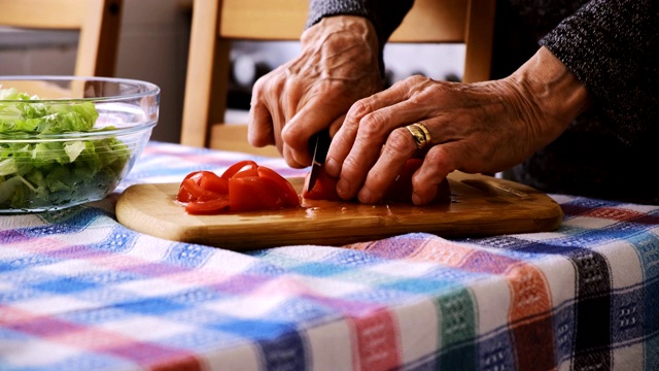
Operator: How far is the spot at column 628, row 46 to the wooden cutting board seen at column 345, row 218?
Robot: 28.0 cm
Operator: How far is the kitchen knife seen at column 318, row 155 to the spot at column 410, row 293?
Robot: 27.6 cm
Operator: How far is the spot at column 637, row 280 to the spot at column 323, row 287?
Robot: 23.5 cm
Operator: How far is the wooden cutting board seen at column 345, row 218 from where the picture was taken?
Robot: 93.5 cm
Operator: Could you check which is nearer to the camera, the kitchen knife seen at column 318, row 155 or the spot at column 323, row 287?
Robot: the spot at column 323, row 287
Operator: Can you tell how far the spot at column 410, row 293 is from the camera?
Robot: 80.8 cm
